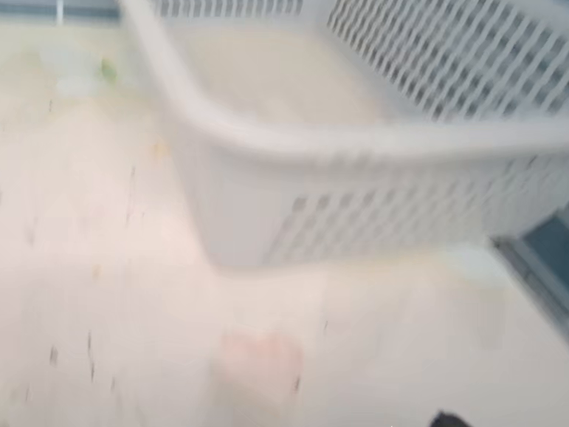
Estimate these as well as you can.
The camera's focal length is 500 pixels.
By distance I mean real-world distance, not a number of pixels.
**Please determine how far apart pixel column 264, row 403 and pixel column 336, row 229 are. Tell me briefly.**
0.077 metres

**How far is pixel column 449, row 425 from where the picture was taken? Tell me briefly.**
Roughly 0.102 metres from the viewpoint.

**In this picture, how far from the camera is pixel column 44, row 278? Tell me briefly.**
About 0.222 metres from the camera.

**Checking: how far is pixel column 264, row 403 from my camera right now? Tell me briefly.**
Pixel column 264, row 403 sits about 0.214 metres away.

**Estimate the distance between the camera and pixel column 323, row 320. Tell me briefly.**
That's 0.253 metres.

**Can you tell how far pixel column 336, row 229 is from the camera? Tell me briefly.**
About 0.239 metres from the camera.

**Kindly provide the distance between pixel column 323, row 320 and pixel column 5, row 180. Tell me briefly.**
Close to 0.185 metres.

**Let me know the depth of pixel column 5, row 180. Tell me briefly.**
It's 0.258 metres away.

